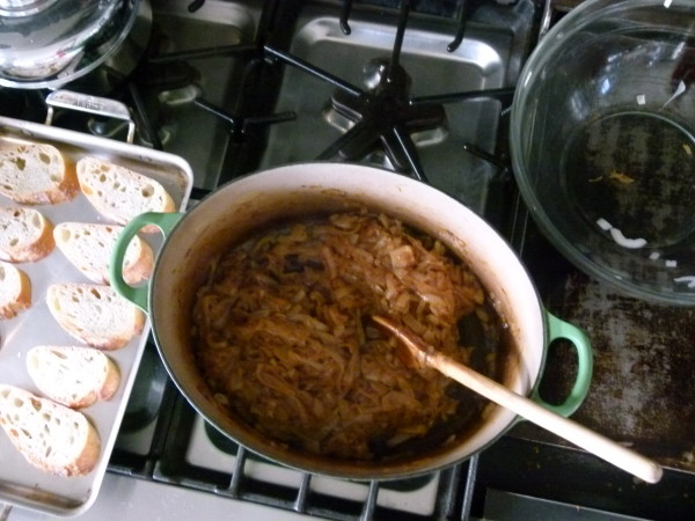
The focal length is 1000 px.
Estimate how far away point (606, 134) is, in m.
1.023
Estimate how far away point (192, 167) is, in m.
1.009
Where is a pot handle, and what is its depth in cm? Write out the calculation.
Pixel: (582, 365)
Endpoints: (569, 323), (571, 413)
Span in pixels = √((571 − 569)² + (413 − 323)²) = 90 px
True span ≈ 7.1 cm
Distance = focal length × true span / span in pixels = 1000 × 7.1 / 90 = 78.9 cm
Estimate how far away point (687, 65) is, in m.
1.058
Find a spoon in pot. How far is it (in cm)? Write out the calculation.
Pixel: (520, 404)
Endpoints: (372, 316), (659, 478)
Span in pixels = √((659 − 372)² + (478 − 316)²) = 330 px
True span ≈ 25.2 cm
Distance = focal length × true span / span in pixels = 1000 × 25.2 / 330 = 76.4 cm
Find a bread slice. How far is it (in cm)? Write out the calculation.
Pixel: (101, 249)
Endpoints: (53, 233), (151, 269)
Span in pixels = √((151 − 53)² + (269 − 233)²) = 104 px
True span ≈ 10.0 cm
Distance = focal length × true span / span in pixels = 1000 × 10.0 / 104 = 96.2 cm
